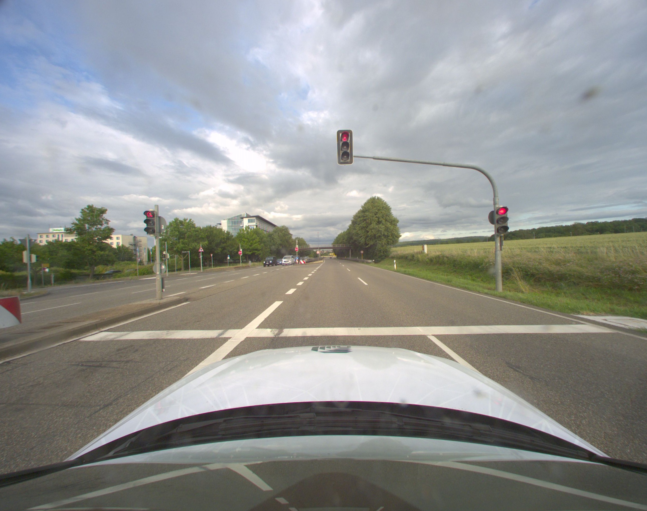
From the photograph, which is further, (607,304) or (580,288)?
(580,288)

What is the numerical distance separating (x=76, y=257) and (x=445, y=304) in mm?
62695

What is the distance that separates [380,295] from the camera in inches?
367

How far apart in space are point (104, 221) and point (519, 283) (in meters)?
60.1

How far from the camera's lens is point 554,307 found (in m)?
6.53

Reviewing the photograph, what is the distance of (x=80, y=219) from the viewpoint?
40.4 meters

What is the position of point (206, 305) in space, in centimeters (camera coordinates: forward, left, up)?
(795, 400, -166)

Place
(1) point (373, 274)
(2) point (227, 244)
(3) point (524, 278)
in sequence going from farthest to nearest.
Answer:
(2) point (227, 244)
(1) point (373, 274)
(3) point (524, 278)

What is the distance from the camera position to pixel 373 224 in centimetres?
4585

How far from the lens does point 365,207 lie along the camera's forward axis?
48133 millimetres

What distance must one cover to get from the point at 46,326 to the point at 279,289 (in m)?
7.17

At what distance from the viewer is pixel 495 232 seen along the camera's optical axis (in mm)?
10130

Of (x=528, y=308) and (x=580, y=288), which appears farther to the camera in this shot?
(x=580, y=288)

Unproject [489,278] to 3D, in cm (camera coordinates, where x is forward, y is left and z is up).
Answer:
(1448, -967, -145)

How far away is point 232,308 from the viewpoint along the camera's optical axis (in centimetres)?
734

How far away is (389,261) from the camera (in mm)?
41666

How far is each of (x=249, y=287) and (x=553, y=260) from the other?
49.4ft

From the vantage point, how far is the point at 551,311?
20.4 feet

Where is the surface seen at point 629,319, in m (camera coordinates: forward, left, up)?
(5.61, -6.99, -1.50)

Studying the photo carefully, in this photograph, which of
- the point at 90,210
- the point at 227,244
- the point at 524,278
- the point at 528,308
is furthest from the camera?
the point at 227,244

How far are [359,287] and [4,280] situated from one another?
68412mm

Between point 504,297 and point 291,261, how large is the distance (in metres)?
41.4
